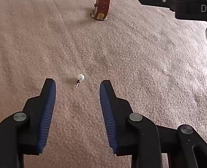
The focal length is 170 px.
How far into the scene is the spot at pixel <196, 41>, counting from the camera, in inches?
approximately 13.3 inches

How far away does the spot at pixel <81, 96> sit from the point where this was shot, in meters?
approximately 0.197 meters

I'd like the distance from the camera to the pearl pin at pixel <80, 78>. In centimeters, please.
approximately 20.4 centimeters

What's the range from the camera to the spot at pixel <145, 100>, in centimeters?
approximately 22.2 centimeters

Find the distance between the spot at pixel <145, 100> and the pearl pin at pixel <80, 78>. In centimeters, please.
approximately 8.8 centimeters

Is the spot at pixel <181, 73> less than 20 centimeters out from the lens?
no

